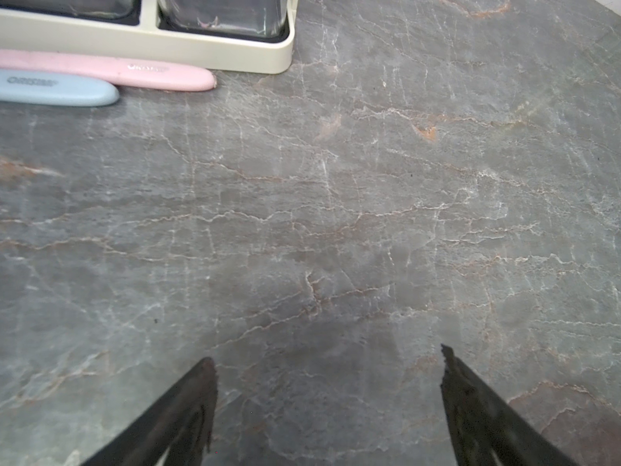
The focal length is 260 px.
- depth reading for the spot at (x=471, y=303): 16.2 cm.
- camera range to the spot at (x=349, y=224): 15.8 cm.
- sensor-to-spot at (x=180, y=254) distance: 13.4 cm.
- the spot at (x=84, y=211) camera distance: 13.0 cm.
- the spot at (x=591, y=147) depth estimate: 23.4 cm.
